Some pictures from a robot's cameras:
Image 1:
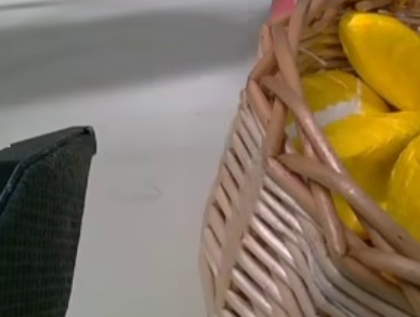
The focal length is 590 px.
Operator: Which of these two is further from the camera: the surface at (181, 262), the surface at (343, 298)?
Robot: the surface at (181, 262)
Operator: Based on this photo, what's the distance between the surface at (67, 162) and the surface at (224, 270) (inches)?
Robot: 4.8 in
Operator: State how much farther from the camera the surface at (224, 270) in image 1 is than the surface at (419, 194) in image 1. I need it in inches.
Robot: 1.1 in
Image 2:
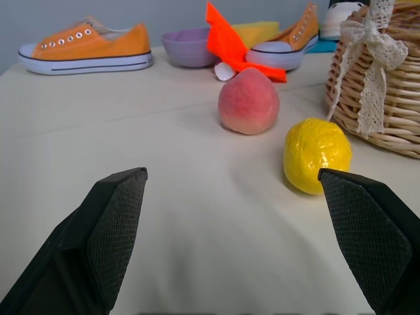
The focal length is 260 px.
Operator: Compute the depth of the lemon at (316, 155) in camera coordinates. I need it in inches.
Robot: 7.3 in
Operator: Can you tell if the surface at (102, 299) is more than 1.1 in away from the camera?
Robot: yes
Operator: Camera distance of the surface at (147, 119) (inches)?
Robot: 13.0 in
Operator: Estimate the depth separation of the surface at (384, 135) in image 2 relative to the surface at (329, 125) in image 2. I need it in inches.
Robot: 1.4 in
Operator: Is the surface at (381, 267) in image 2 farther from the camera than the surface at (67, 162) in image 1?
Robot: no
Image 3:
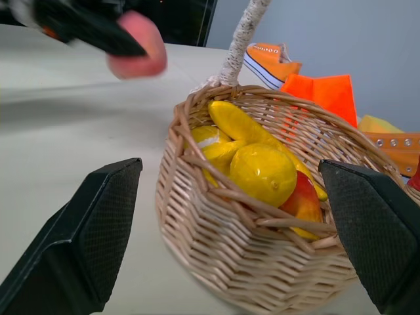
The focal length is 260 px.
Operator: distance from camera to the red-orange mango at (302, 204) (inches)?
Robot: 8.7 in
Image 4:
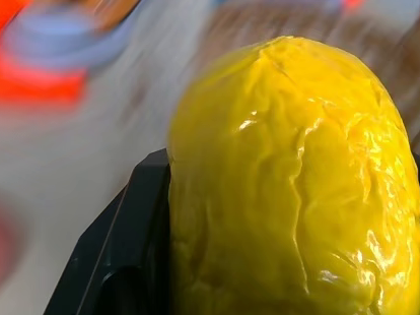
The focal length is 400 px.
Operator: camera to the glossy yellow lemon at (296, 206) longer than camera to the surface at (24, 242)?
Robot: no
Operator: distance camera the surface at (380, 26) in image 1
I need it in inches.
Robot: 9.2 in
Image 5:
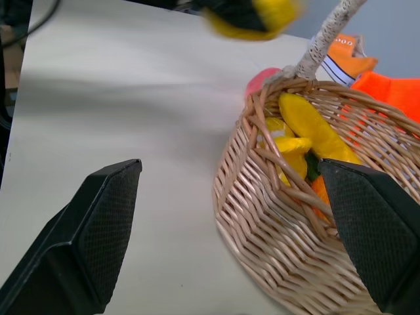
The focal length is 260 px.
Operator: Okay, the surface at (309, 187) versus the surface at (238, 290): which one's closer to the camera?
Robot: the surface at (309, 187)
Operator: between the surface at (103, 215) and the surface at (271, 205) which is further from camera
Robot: the surface at (271, 205)
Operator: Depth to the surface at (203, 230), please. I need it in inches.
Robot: 8.6 in
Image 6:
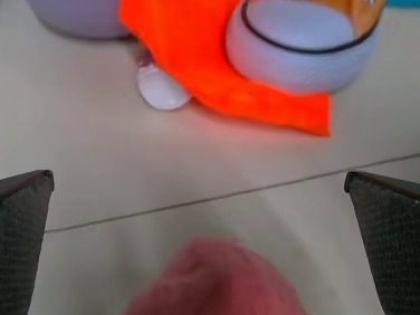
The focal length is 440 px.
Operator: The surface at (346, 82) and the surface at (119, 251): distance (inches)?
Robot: 7.1 in
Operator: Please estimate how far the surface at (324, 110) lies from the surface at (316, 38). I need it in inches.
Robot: 1.6 in
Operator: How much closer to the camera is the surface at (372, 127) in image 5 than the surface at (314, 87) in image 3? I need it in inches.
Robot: 9.1 in
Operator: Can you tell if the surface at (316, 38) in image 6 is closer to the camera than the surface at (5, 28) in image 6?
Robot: yes
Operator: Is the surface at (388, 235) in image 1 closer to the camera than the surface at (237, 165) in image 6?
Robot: yes
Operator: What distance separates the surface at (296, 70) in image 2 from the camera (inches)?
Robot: 18.0 in
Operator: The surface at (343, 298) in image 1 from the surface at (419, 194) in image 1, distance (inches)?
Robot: 2.0 in
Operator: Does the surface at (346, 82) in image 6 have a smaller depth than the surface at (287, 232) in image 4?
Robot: no
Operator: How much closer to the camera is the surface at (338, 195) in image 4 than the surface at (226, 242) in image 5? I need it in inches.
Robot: 6.1 in
